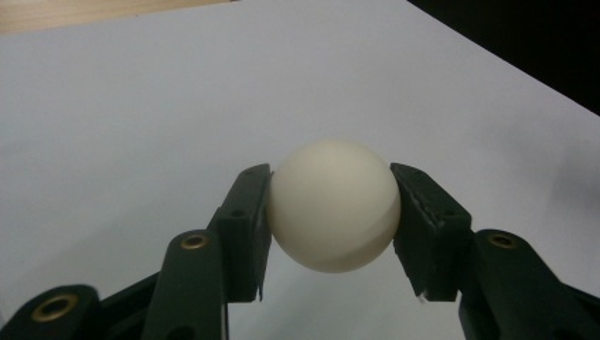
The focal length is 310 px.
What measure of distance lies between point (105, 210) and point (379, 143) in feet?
0.679

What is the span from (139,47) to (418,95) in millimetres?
275

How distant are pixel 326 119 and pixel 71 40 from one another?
221 mm

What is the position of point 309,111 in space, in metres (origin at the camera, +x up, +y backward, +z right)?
(0.052, -0.269, 0.008)

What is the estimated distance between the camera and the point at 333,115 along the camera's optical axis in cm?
27.4

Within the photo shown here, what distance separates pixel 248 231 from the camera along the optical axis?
72 mm

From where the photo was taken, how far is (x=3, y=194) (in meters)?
0.166

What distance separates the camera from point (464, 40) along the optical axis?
17.70 inches

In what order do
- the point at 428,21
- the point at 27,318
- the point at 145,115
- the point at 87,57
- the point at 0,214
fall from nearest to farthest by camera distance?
the point at 27,318 → the point at 0,214 → the point at 145,115 → the point at 87,57 → the point at 428,21

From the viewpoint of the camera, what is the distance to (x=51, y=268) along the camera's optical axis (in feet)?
0.494

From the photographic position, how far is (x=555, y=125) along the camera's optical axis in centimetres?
36.3

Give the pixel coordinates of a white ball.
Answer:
[333, 206]

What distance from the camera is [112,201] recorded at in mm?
178

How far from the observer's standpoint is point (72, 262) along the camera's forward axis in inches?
6.07

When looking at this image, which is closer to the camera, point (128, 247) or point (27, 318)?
point (27, 318)

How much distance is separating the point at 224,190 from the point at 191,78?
115 millimetres

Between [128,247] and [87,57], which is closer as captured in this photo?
[128,247]

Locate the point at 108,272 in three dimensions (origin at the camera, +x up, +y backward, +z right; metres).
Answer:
(-0.052, -0.155, -0.098)
